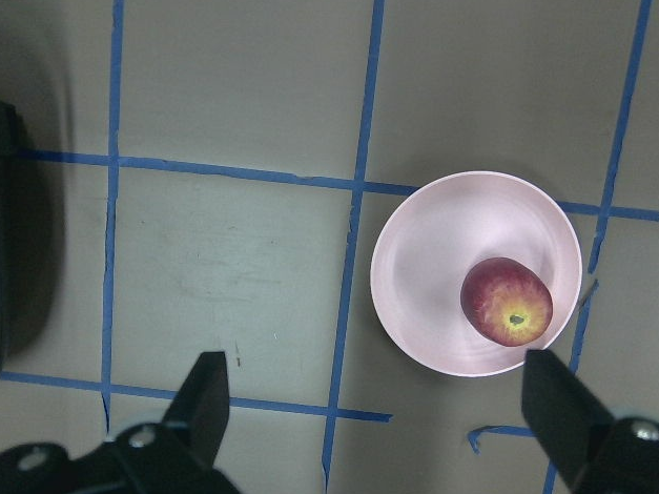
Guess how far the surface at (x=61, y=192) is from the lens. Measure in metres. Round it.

0.48

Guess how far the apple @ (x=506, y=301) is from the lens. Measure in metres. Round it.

0.41

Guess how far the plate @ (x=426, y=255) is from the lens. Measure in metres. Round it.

0.48

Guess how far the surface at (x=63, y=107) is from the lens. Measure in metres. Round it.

0.47

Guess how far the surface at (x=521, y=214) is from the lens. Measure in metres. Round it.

0.46

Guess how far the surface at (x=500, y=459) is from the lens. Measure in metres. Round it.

0.52

